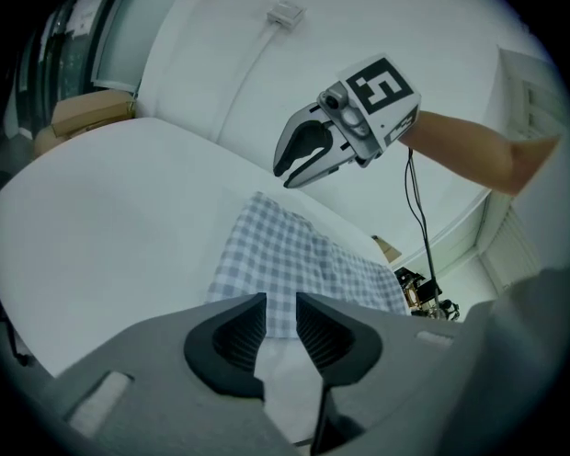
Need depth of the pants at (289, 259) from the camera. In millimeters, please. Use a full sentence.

Seen from the camera, the pants at (289, 259) lies at a depth of 235 millimeters.

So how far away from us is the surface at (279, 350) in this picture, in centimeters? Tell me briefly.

The surface at (279, 350) sits 13.8 centimeters from the camera.

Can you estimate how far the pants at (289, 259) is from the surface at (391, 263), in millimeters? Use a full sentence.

The vector from the surface at (391, 263) to the pants at (289, 259) has a length of 1547 millimeters.

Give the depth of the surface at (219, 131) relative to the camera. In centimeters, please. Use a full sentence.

The z-distance from the camera to the surface at (219, 131) is 41.2 centimeters.

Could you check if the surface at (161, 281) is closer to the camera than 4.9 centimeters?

no

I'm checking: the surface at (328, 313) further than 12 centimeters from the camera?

no

